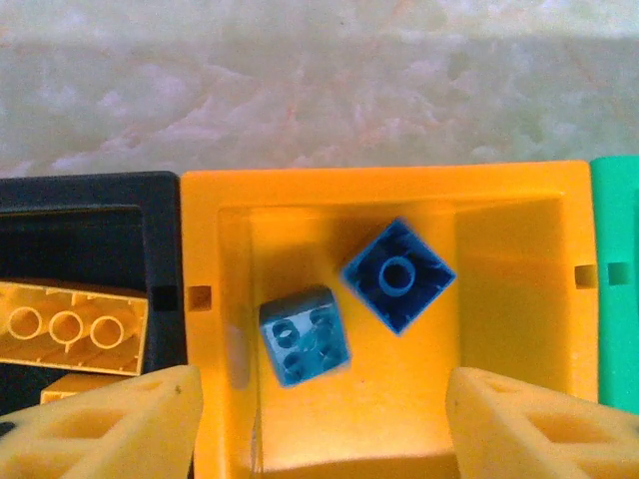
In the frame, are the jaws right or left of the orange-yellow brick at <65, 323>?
right
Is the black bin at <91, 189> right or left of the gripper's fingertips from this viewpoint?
left
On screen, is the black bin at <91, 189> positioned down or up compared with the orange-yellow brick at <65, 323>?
up
